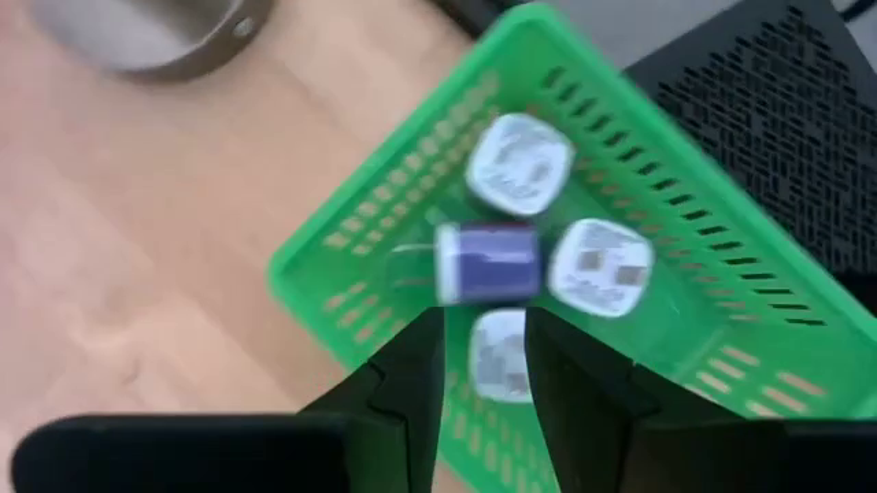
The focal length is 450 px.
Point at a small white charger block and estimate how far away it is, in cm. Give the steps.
Position in the image: (522, 156)
Edges: (500, 208), (540, 122)
Size in the image = sqrt((540 - 500)^2 + (208 - 122)^2) = 95 px
True size ≈ 3.1 cm
Distance from the camera = focal length * true size / size in the image = 450 * 3.1 / 95 = 14.7 cm
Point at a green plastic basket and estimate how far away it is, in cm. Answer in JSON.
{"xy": [744, 326], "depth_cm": 16.9}
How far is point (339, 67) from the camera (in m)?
0.184
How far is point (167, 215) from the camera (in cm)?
18.5
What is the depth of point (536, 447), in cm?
17.4
